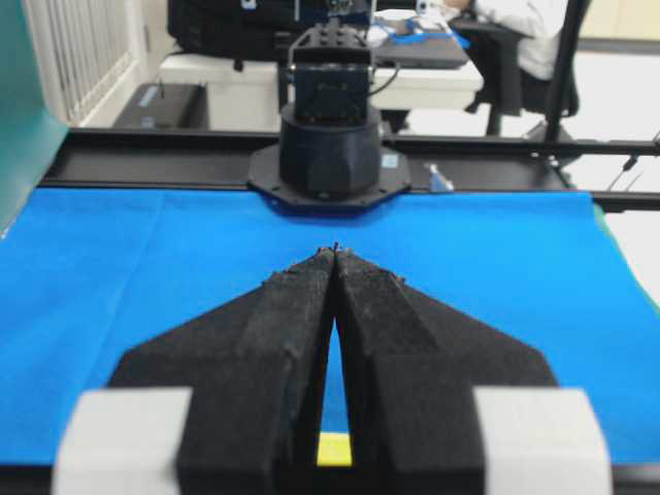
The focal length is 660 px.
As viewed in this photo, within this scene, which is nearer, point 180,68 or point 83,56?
point 83,56

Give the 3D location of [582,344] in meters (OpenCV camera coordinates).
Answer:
(0.234, 0.090, 0.579)

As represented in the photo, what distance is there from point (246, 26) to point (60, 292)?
93.4 centimetres

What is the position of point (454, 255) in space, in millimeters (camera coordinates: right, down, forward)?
(147, 13, 707)

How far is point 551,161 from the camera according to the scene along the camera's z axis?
922 millimetres

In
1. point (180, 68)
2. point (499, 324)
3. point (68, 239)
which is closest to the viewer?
point (499, 324)

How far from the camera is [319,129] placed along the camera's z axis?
0.75 metres

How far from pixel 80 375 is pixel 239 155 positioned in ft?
1.51

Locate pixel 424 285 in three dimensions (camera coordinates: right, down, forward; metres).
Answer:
(0.106, 0.042, 0.657)

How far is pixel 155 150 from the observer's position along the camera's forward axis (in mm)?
945

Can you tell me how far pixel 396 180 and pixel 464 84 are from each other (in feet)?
2.03

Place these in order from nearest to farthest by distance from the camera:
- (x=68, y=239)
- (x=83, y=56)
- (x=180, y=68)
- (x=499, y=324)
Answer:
(x=499, y=324), (x=68, y=239), (x=83, y=56), (x=180, y=68)

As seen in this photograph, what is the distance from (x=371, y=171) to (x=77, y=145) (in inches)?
17.61

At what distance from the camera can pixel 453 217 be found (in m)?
0.78

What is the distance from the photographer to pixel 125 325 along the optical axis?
599 mm

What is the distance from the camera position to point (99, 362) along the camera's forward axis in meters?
0.56

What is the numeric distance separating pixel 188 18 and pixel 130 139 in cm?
59.5

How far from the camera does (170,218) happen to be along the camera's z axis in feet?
2.54

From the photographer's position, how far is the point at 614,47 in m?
4.22

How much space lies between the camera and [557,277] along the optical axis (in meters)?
0.67

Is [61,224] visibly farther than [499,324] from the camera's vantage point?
Yes

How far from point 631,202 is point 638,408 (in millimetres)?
366

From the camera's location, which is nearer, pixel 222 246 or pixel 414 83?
pixel 222 246
